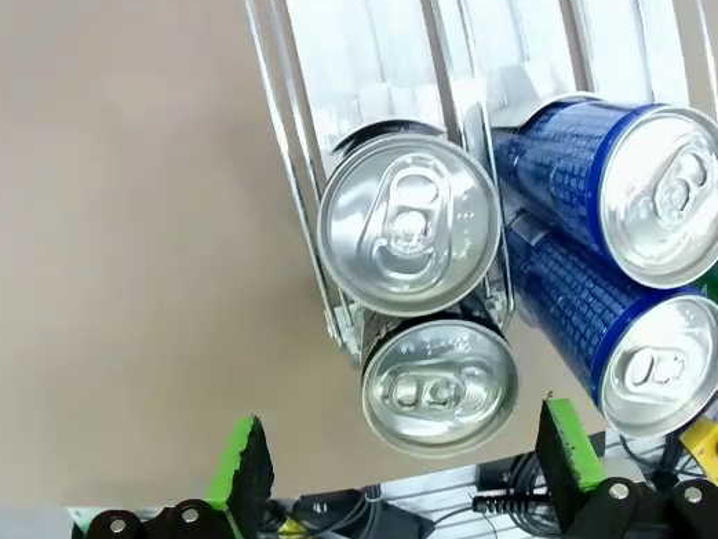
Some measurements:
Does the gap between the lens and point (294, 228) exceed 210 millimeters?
Yep
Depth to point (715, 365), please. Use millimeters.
137
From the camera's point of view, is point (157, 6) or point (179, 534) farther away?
point (157, 6)
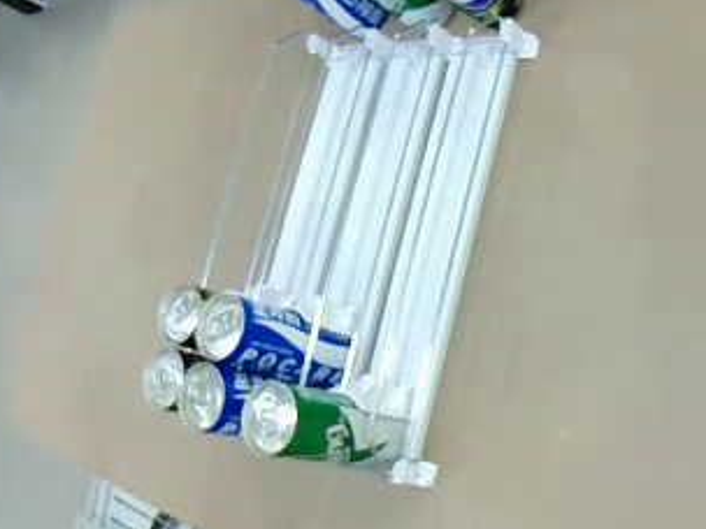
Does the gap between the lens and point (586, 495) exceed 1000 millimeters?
Nope
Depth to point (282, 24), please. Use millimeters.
910
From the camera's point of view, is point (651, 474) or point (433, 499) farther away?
point (433, 499)
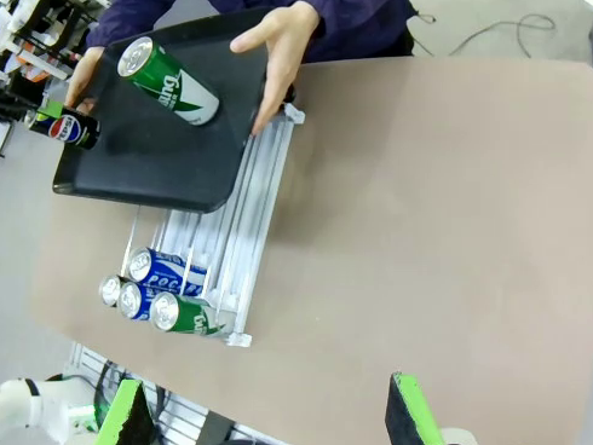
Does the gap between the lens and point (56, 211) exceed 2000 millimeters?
Nope
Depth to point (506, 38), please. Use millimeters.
1469
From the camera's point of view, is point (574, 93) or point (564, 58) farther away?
point (564, 58)
